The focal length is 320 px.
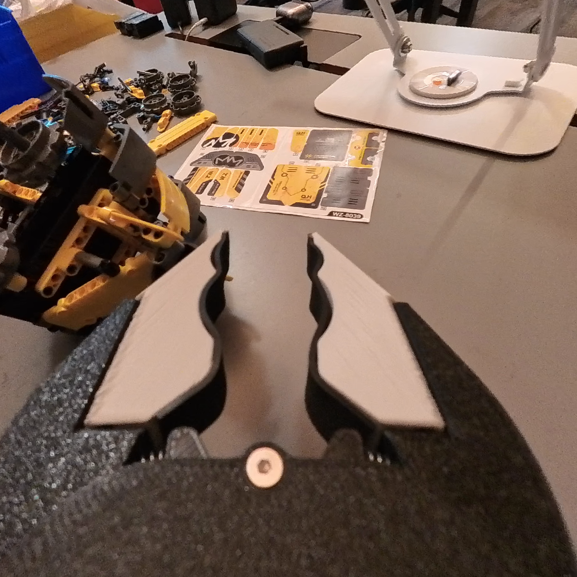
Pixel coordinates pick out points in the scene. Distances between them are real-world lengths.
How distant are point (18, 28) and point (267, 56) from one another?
36.3 centimetres

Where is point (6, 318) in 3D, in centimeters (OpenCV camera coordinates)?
(-21.2, 2.1, 22.7)

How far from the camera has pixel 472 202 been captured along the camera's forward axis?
237mm

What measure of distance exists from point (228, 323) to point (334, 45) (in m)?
0.44

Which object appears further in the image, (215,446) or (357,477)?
(215,446)

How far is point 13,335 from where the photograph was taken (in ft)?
0.71

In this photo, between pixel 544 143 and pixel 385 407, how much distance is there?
0.981 ft

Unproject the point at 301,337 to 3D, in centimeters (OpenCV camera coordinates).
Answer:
(0.6, 2.8, 19.4)

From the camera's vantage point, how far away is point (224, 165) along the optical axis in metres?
0.30

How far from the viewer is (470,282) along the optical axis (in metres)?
0.20

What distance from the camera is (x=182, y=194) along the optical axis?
0.20 metres

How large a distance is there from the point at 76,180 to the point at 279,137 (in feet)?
0.67

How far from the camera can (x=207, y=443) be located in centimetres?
16.8

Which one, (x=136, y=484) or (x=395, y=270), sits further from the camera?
(x=395, y=270)

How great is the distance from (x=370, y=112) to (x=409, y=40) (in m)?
0.11

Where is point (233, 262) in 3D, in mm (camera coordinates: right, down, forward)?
(-42, -20, 232)

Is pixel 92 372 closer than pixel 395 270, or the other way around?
pixel 92 372

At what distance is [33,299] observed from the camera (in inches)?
6.61

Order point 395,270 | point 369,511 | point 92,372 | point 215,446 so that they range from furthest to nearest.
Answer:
point 395,270 → point 215,446 → point 92,372 → point 369,511

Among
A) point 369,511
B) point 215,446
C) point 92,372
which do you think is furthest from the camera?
point 215,446

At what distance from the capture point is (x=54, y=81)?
307 mm

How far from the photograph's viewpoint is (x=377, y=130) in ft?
0.99

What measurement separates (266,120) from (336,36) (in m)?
0.24
